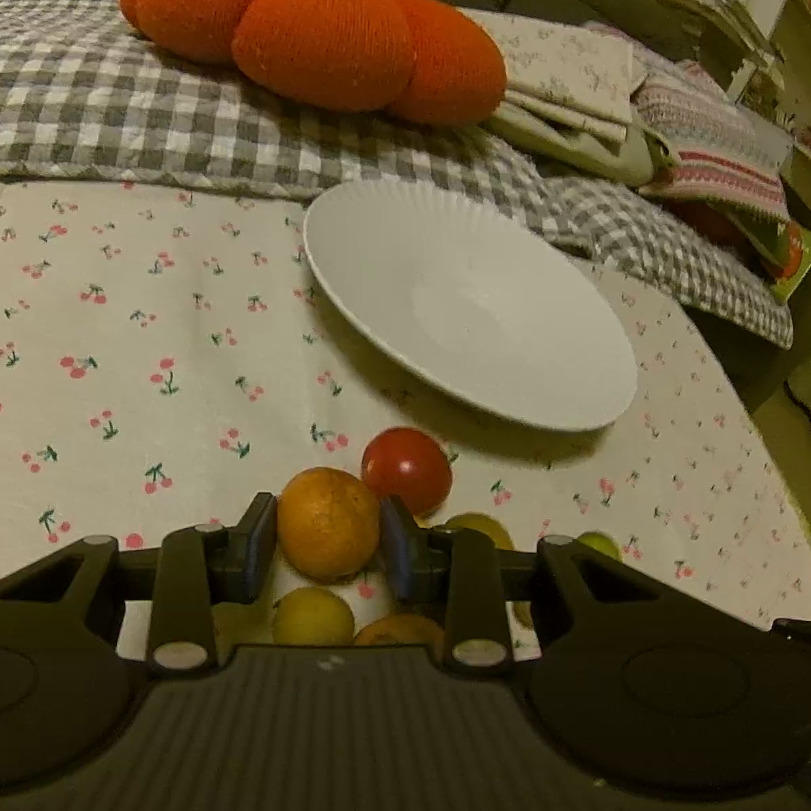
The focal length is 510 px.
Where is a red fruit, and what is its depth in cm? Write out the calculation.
Location: (406, 464)
Opposite edges: (366, 448), (450, 489)
Size in pixels = √((450 − 366)² + (489 − 448)²) = 93 px
Physical size ≈ 3.8 cm
Distance from the camera = focal length × physical size / size in pixels = 510 × 3.8 / 93 = 20.8 cm
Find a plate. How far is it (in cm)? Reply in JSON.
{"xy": [440, 279], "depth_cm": 32.4}
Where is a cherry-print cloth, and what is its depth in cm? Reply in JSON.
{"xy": [19, 369], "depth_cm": 19.2}
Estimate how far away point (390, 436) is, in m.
0.198
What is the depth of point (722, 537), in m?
0.251
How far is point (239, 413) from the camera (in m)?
0.211
